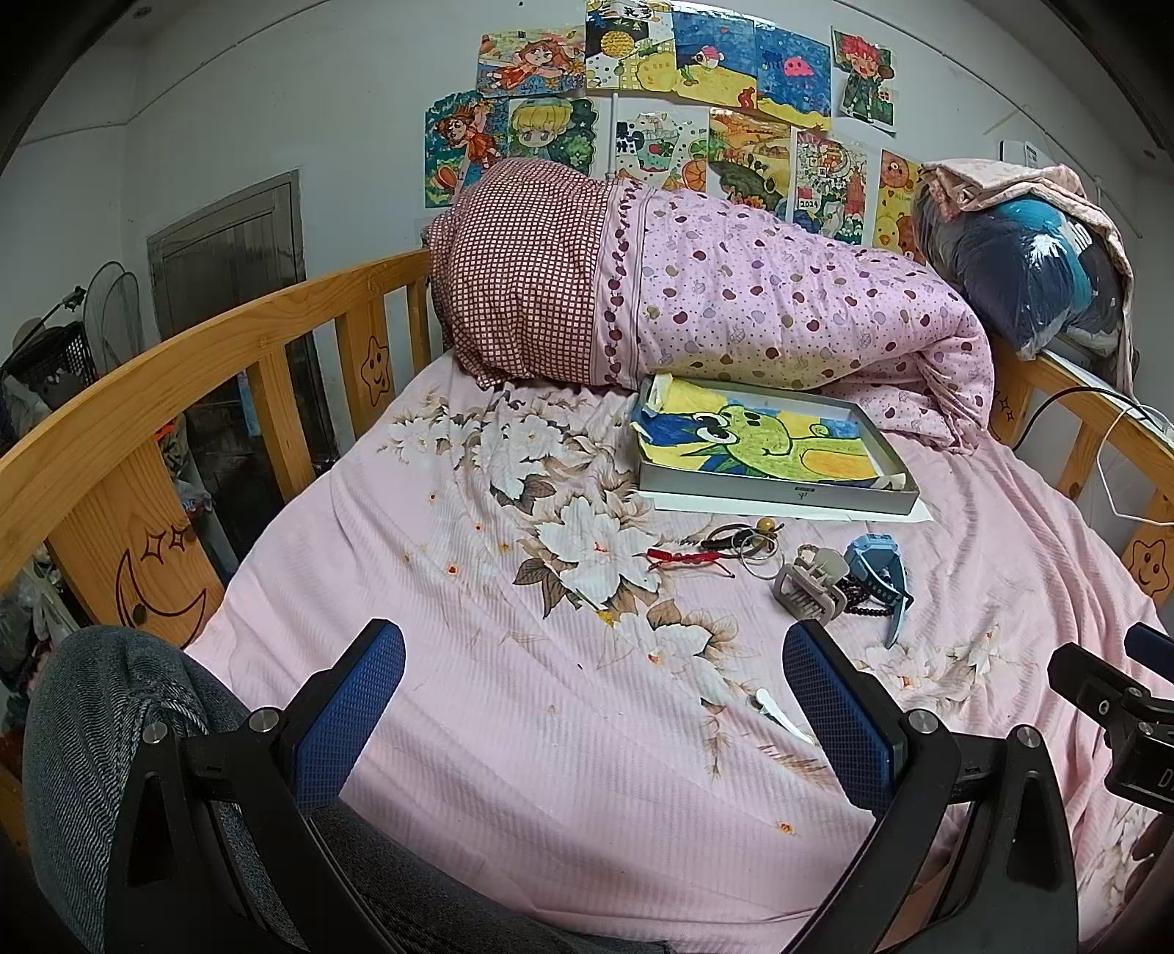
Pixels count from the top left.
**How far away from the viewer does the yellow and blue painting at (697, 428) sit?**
60 centimeters.

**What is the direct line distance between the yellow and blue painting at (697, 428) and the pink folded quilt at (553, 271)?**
31 centimeters.

